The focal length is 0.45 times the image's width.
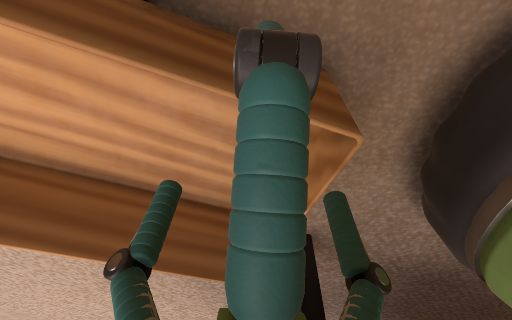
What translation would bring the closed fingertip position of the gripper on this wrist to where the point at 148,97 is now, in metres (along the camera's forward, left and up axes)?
(0.227, 0.160, 0.090)

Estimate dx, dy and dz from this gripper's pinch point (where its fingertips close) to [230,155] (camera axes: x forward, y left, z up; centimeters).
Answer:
(29.7, 4.6, 0.5)

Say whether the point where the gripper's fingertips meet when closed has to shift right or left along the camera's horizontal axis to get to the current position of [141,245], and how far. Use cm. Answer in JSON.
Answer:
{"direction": "left", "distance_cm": 5.3}

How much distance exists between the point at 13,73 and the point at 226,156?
32.3 cm

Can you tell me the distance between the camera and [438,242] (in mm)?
607

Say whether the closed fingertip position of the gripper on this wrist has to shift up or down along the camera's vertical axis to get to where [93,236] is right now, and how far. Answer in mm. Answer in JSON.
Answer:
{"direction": "down", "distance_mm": 127}

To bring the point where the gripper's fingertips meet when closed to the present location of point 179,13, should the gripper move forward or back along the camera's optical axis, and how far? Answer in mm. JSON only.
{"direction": "forward", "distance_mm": 161}

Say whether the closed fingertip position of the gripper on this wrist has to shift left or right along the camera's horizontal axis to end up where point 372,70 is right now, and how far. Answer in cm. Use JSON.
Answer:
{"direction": "right", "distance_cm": 15.9}

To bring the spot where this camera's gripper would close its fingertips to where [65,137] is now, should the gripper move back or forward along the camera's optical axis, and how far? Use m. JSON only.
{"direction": "forward", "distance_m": 0.279}

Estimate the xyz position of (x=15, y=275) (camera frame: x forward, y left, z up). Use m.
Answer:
(0.785, 0.781, -0.375)

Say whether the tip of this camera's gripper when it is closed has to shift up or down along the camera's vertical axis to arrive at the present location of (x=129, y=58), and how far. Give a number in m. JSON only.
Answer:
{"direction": "up", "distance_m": 0.070}

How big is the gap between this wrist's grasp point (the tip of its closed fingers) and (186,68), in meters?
0.107

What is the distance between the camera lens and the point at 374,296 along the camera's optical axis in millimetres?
101

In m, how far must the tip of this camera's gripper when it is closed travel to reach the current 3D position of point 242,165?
0.090

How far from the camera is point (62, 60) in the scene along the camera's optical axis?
326 millimetres

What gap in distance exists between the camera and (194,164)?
44.4 cm

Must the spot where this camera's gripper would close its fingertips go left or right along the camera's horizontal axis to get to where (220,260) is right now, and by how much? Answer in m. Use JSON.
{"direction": "left", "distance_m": 0.064}

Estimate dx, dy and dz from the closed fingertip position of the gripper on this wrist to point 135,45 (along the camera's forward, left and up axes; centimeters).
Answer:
(5.9, 9.5, 8.7)

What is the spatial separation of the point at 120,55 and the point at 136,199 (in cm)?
35.7

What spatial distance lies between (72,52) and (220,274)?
1.301ft
